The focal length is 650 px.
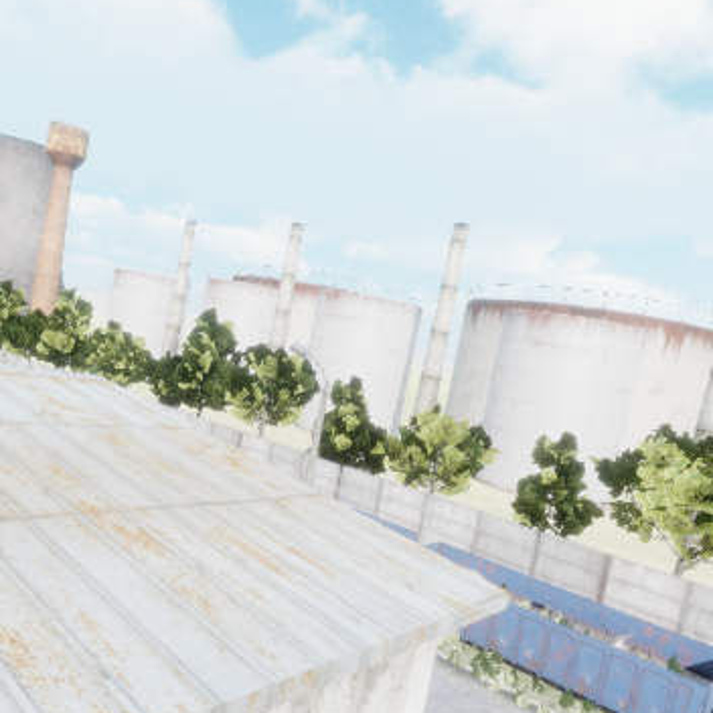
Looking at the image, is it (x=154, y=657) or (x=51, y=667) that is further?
(x=154, y=657)

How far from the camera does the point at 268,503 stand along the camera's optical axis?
25.0ft

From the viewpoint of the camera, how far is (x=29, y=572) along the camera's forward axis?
4464mm

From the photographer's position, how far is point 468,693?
843 inches

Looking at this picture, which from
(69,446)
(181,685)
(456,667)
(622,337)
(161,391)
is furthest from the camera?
(622,337)

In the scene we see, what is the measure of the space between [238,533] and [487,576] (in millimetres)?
25495

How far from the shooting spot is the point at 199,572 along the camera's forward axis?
532cm

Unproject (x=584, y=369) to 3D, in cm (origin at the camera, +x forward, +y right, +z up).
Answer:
(6188, 2014, -156)

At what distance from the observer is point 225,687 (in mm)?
3884

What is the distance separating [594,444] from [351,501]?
108ft

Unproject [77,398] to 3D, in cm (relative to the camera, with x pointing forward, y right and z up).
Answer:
(997, -453, -70)

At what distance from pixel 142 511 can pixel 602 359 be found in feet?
199

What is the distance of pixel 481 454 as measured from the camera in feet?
122

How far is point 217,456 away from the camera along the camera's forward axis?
354 inches

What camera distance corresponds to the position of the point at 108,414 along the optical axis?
9.53m

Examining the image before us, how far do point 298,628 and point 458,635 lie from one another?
891 inches

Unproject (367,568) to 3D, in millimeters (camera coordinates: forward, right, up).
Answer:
(6560, 85, -2190)

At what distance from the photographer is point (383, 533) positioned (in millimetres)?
7797

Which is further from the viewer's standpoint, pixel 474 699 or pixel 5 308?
pixel 5 308

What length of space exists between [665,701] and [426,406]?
158ft

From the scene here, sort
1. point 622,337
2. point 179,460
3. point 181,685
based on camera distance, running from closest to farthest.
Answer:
point 181,685
point 179,460
point 622,337

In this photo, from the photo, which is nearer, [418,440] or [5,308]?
[418,440]

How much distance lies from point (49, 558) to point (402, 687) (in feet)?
12.2
